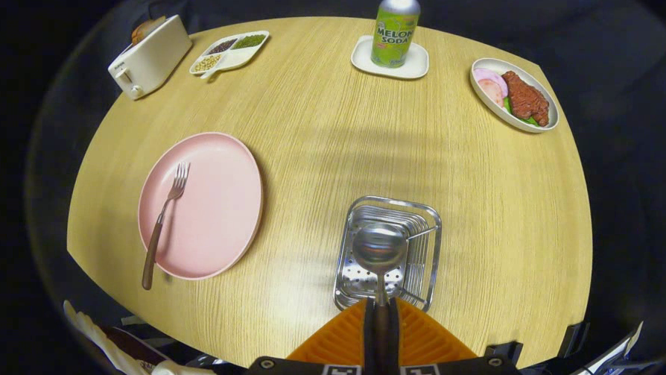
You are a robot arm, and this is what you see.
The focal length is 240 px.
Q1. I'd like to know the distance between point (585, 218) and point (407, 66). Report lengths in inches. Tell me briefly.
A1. Estimated: 17.2 in.

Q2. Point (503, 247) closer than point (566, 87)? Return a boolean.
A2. true

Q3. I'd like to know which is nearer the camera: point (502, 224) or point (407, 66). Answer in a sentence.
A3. Point (502, 224) is the nearer one.

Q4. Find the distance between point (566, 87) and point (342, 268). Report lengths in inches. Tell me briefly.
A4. Just about 35.6 in.

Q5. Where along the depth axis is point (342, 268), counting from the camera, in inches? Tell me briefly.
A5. Roughly 9.6 in.

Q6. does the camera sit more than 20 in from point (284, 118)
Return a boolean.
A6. false

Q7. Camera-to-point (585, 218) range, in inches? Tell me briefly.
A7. About 9.4 in.

